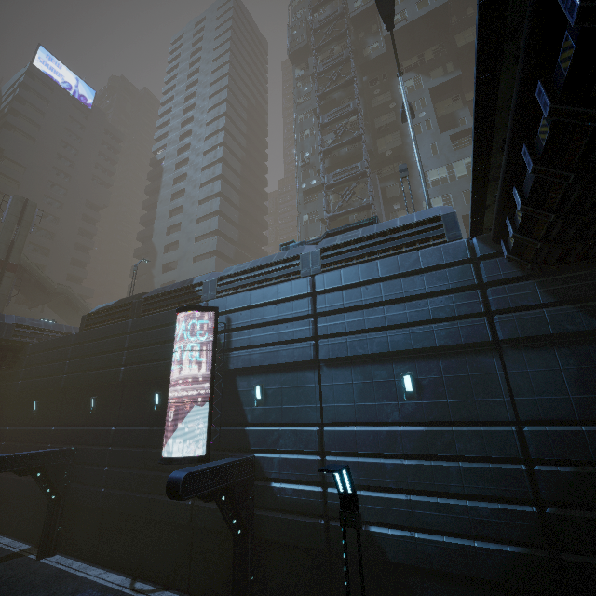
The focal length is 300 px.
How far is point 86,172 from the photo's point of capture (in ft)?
185

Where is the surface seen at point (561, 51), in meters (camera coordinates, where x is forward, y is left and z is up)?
(4.03, -3.56, 3.33)

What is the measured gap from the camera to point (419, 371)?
9.95 m

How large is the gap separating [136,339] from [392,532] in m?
15.3

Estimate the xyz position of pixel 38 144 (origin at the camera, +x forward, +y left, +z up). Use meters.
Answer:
(50.03, 43.54, 25.72)

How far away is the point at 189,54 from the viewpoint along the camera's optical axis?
57.5m

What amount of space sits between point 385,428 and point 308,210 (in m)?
26.6

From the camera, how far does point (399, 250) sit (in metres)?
11.7

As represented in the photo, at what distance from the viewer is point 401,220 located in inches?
487

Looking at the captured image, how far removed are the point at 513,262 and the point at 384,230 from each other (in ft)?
15.3

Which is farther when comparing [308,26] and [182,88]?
[182,88]

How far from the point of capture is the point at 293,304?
1279 cm

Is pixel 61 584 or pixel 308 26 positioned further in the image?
pixel 308 26

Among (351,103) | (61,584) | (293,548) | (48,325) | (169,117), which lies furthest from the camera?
(169,117)

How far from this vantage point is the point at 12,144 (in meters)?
46.8

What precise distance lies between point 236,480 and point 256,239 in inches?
1616

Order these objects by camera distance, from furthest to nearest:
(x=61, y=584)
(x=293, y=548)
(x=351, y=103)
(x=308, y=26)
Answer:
(x=308, y=26) > (x=351, y=103) > (x=61, y=584) > (x=293, y=548)

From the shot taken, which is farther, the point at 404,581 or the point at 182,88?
the point at 182,88

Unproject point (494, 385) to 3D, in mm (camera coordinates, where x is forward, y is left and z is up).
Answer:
(8898, -5854, -2600)

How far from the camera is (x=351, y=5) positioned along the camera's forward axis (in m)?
34.5

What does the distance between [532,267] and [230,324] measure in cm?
1166

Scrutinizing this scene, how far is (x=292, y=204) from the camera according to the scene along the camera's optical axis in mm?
73688

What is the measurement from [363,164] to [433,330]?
73.5ft
